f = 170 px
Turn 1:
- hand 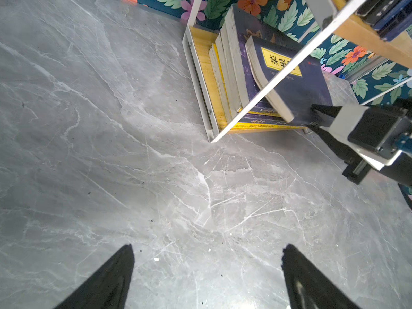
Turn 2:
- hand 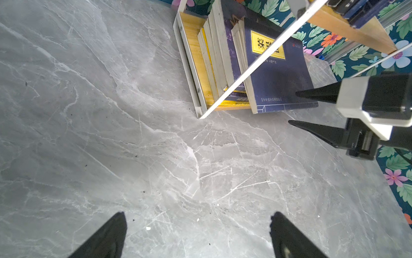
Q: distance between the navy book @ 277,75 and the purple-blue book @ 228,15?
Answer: 122 millimeters
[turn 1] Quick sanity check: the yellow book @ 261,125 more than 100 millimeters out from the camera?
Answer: yes
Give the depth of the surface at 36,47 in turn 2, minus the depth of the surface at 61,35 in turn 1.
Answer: -35 millimeters
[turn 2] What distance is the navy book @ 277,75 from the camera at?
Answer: 284 millimeters
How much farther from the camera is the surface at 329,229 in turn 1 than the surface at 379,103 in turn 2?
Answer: 201 millimeters
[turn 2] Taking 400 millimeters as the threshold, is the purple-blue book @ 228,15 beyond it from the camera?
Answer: no
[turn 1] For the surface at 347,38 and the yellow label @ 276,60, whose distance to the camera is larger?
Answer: the yellow label @ 276,60
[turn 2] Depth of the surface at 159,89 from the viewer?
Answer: 280 millimeters
